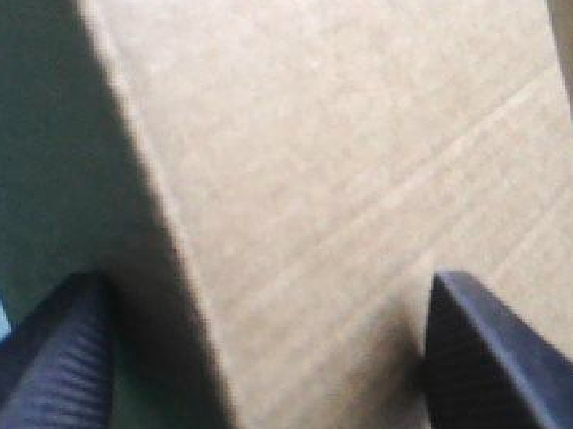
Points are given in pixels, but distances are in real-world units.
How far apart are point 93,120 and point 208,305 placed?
0.090 ft

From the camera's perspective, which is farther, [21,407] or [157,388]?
[157,388]

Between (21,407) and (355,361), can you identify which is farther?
(355,361)

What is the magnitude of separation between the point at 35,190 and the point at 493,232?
3.33 inches

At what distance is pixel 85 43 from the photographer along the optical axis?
91mm

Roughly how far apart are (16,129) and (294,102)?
0.140ft

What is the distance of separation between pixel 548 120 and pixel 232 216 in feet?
0.321

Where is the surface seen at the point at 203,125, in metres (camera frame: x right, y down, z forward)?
(-0.011, -0.011, 0.100)

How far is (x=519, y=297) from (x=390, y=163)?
0.048m

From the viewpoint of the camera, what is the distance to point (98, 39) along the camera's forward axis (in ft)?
0.294

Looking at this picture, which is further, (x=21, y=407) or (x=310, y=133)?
(x=310, y=133)

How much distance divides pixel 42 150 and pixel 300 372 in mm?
49

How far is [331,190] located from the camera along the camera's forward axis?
0.388 feet

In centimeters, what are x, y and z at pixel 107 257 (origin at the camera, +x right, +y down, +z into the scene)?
(-2.5, 0.6, 11.3)

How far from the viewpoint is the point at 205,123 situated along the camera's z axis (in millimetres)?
101

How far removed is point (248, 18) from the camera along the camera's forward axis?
10.7 centimetres

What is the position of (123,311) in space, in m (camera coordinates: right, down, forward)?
(-0.024, 0.014, 0.117)

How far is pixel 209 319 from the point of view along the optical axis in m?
0.101

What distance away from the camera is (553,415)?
3.25 inches

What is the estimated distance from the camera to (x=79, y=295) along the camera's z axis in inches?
4.19

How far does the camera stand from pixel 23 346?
94mm
